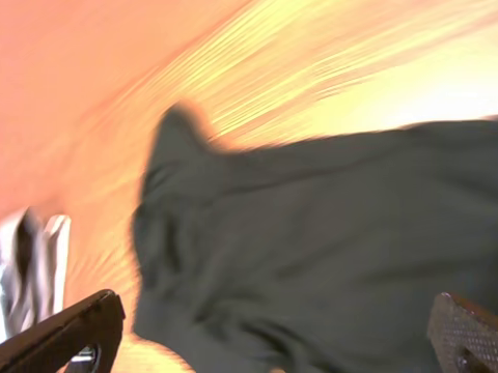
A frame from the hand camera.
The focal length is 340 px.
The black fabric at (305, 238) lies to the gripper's right.
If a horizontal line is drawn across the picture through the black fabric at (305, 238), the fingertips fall below it.
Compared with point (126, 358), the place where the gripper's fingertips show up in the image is higher.
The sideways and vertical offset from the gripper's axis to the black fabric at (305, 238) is 2.8 centimetres right and 11.6 centimetres down.
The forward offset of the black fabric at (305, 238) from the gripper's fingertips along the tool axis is 21.0 centimetres.
